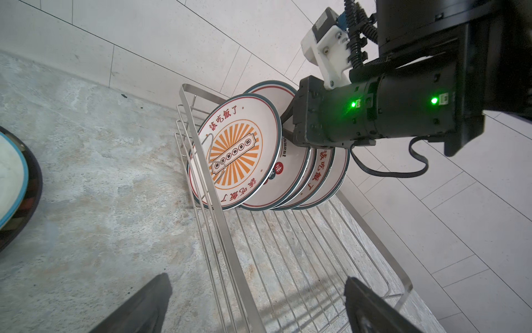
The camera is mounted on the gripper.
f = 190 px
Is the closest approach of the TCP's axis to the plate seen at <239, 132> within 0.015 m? no
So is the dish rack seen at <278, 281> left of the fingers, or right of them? right
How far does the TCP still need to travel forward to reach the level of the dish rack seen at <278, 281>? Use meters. 0.136 m
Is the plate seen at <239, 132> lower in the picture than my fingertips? no
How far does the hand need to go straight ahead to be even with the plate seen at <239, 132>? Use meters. 0.239 m
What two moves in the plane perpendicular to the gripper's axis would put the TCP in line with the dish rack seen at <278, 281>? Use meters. 0.037 m to the right / 0.187 m down
